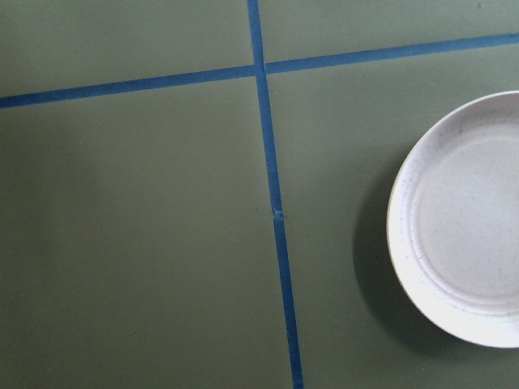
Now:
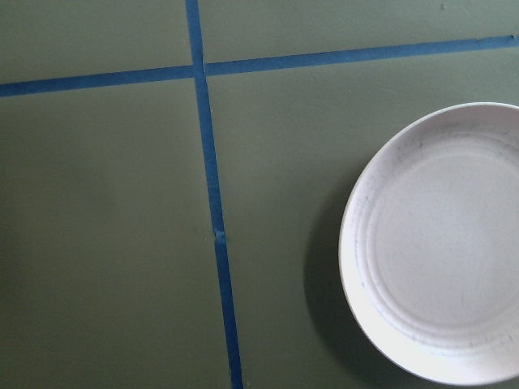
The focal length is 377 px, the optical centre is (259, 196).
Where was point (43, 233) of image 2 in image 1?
[128, 213]
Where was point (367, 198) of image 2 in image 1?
[411, 179]
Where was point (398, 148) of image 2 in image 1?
[439, 134]
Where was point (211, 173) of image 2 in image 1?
[270, 160]
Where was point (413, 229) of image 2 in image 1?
[454, 208]
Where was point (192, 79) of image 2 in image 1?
[254, 77]
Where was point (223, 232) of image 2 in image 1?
[281, 211]
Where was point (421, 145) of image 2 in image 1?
[460, 131]
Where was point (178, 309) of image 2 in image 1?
[242, 279]
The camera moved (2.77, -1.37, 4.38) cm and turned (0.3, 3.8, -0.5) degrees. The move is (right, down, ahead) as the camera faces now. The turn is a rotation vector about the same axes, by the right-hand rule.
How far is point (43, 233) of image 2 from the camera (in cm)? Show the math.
In image 1: (128, 213)
Lens distortion: small
With the camera's turn undone = (128, 213) rotated by (-0.3, -3.8, 0.5) degrees = (99, 214)
Shift in x = 99 − 43 = 56 px
Pixels from centre = 99 − 259 = -160 px
Depth = (focal length × move right − pixels from centre × move ahead) ÷ shift = (377 × 2.77 − (-160) × 4.38) ÷ 56 = (1044.29 − (-700.8)) ÷ 56 = 1745.09 ÷ 56 = 31.2 cm
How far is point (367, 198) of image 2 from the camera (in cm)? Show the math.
In image 1: (411, 179)
Lens distortion: small
With the camera's turn undone = (411, 179) rotated by (-0.3, -3.8, 0.5) degrees = (383, 183)
Shift in x = 383 − 367 = 16 px
Pixels from centre = 383 − 259 = 124 px
Depth = (focal length × move right − pixels from centre × move ahead) ÷ shift = (377 × 2.77 − 124 × 4.38) ÷ 16 = (1044.29 − 543.12) ÷ 16 = 501.17 ÷ 16 = 31.3 cm
